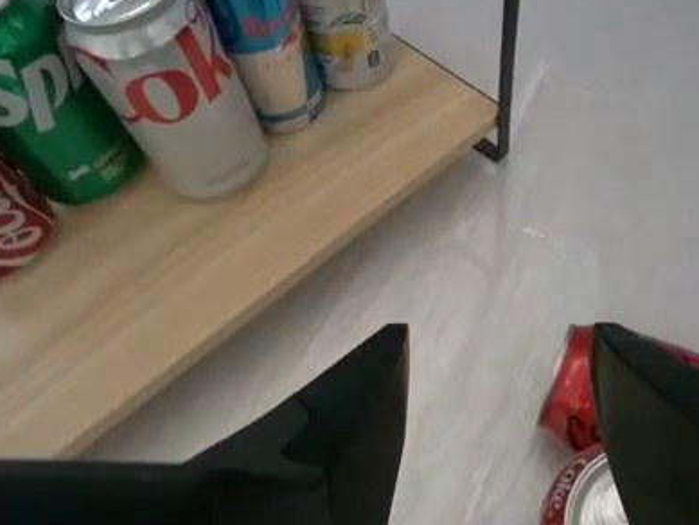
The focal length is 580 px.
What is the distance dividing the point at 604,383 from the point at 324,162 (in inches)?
11.33

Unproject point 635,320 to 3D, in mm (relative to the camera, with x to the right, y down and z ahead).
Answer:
(165, 34, 317)

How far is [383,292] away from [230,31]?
0.552 feet

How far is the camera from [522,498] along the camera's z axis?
282 mm

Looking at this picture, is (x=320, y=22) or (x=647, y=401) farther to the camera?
(x=320, y=22)

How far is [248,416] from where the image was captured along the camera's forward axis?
1.094ft

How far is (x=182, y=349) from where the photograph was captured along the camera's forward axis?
0.312 m

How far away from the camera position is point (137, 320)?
32.7 centimetres

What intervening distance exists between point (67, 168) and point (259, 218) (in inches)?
4.18

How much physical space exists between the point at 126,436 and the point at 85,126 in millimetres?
170

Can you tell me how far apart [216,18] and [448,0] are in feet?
0.873

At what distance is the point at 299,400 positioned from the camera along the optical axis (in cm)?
7.5

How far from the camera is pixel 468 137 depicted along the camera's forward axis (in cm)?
35.2

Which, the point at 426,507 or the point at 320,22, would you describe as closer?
the point at 426,507

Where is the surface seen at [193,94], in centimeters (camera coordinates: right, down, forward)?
(-7.4, -8.2, 29.2)

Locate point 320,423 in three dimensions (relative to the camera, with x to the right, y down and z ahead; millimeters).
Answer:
(-3, 18, 68)

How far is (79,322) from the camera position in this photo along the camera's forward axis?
1.091 feet

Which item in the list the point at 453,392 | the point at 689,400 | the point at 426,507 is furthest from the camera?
the point at 453,392

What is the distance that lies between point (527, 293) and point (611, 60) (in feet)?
0.719

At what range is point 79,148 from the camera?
335 mm

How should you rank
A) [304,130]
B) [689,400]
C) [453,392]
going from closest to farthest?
[689,400] < [453,392] < [304,130]

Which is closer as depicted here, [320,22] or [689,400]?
[689,400]

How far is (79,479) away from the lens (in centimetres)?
3.8
